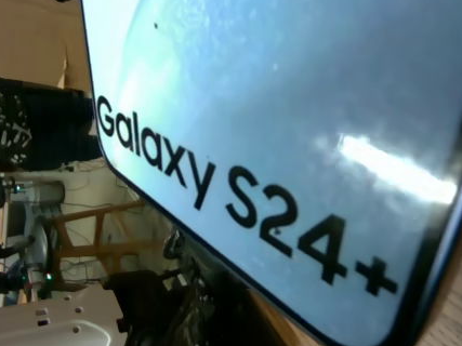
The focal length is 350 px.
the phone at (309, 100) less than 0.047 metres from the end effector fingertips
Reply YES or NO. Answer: NO.
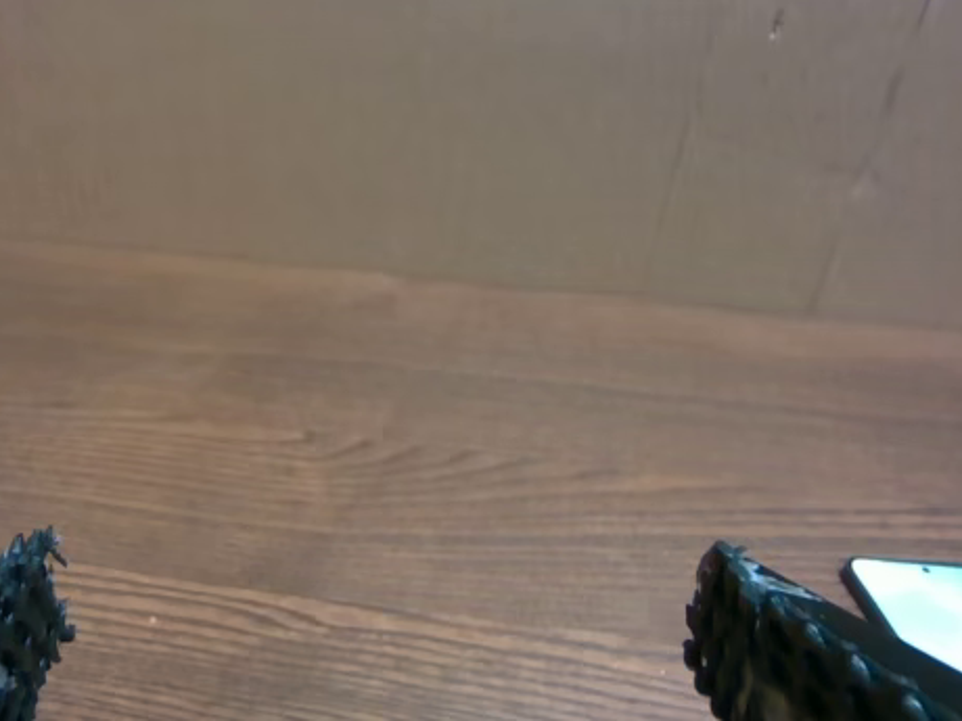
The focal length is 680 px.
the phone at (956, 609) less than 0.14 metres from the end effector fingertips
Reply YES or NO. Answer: NO.
